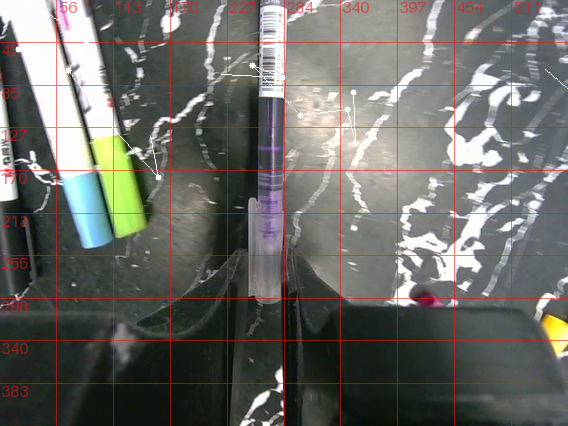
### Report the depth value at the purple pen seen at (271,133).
5.1 inches

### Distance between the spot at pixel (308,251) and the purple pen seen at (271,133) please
2.4 inches

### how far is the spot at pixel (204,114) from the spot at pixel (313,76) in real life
1.9 inches

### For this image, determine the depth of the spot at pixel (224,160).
5.8 inches

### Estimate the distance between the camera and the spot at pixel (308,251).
6.4 inches

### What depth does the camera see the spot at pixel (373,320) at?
1.3 inches

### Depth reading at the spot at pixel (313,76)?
5.6 inches

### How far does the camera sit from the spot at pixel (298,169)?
6.0 inches

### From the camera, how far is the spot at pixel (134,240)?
6.1 inches

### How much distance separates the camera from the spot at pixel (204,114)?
5.6 inches

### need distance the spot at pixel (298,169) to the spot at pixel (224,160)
1.3 inches

